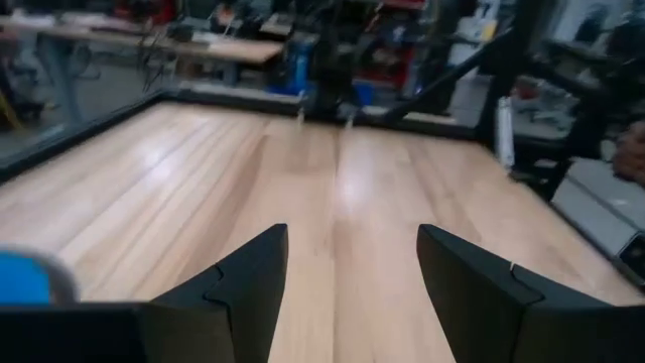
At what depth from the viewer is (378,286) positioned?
30.9cm

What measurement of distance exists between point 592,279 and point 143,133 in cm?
66.4

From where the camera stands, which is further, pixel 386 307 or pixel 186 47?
pixel 186 47

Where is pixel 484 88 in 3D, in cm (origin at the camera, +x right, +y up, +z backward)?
(34.8, 21.0, -70.9)

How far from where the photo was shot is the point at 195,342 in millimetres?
48

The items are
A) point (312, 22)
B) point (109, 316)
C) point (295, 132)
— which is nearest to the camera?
point (109, 316)

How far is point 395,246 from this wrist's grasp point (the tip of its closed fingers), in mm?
271

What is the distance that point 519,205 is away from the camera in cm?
50.3

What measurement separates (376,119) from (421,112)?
12.7cm

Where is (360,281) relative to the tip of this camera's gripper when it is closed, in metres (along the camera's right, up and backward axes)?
(0.023, -0.074, -0.201)

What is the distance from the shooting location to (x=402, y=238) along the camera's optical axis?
0.382 meters

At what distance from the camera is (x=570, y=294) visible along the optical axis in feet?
0.198

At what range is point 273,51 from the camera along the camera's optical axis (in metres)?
2.233

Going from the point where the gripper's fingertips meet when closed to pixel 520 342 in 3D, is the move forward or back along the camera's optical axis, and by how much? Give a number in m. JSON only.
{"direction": "back", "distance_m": 0.051}

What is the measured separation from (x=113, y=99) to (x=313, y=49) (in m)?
3.425

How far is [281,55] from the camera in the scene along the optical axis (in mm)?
2485

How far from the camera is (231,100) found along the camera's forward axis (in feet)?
2.443

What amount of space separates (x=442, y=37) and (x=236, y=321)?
470.5cm

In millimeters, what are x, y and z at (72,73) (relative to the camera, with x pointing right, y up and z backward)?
(-1941, 853, -2471)

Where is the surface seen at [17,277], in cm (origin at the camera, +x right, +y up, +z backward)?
(-20.0, -6.1, -21.0)

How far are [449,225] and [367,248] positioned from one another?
0.133m

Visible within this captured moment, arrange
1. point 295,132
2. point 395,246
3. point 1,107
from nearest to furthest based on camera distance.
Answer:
1. point 395,246
2. point 295,132
3. point 1,107

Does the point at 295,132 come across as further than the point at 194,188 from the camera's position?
Yes

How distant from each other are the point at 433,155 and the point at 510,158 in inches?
6.35

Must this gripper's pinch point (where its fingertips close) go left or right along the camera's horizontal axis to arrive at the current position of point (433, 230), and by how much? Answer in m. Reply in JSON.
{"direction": "right", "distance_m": 0.023}

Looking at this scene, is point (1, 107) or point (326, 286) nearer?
point (326, 286)

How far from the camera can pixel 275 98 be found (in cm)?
79.1
